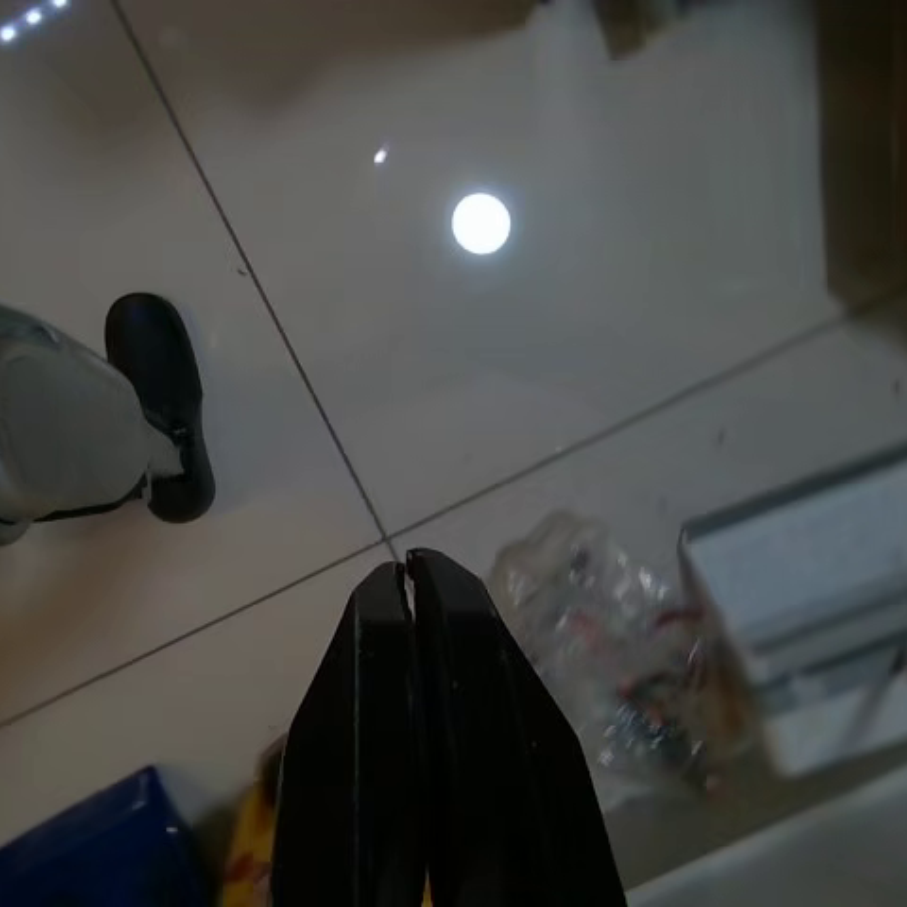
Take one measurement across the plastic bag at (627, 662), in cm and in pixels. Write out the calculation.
True size: about 27.2 cm
Endpoints: (551, 517), (693, 788)
Apparent size = sqrt((693 - 551)^2 + (788 - 517)^2) = 306 px
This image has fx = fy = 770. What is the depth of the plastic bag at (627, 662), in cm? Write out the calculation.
Distance = focal length * true size / apparent size = 770 * 27.2 / 306 = 68.4 cm
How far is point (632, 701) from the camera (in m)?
0.675
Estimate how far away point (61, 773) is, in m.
0.731
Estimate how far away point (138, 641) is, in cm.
70.1
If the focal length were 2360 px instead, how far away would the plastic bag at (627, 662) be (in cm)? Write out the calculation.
Distance = focal length * true size / apparent size = 2360 * 27.2 / 306 = 209.8 cm
